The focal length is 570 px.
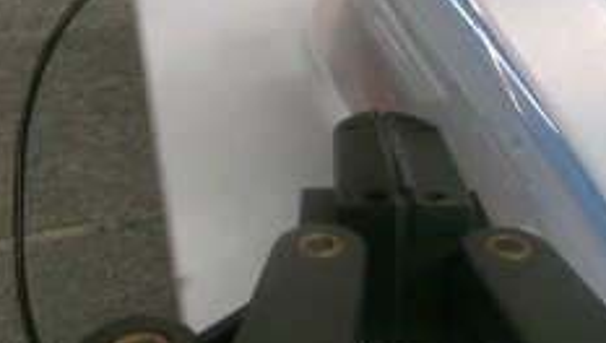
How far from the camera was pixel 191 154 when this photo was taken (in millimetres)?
141

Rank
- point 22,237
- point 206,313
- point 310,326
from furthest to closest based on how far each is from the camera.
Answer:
point 22,237, point 206,313, point 310,326

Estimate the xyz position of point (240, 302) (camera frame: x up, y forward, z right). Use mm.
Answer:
(-31, 134, -14)

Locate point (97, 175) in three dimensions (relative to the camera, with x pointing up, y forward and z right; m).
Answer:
(-0.005, 0.802, -0.282)

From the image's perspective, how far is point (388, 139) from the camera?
0.345 ft

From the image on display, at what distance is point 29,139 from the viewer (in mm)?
802

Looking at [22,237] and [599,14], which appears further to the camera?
[22,237]

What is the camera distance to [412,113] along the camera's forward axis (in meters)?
0.116

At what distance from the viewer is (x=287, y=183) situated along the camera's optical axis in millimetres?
142

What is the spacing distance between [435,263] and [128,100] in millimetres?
806

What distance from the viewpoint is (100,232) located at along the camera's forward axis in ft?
2.573

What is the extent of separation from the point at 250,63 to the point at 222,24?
1.3 cm

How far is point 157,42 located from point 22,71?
30.51 inches

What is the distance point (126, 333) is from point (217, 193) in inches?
2.99

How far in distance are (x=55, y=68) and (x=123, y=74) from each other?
0.092 metres

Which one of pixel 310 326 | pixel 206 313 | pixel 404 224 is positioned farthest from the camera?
pixel 206 313

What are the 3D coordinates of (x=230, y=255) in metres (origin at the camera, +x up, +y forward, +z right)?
(-0.020, 0.136, -0.017)

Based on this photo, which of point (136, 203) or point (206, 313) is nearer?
point (206, 313)

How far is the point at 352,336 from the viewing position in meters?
0.062

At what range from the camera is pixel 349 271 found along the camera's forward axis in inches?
2.89

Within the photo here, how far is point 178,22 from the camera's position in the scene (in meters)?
0.149

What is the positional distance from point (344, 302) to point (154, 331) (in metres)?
0.022

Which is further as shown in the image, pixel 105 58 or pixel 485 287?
pixel 105 58
